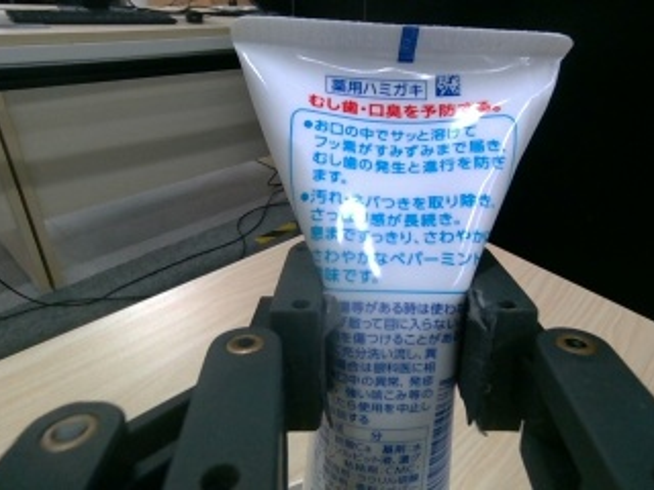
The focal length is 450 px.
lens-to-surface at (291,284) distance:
8 cm
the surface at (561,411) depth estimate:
6 cm
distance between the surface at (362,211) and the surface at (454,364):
4 cm
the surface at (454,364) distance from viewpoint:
9 cm
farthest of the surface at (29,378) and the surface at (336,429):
the surface at (29,378)
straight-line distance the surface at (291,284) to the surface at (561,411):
5 cm
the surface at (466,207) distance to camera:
8 cm
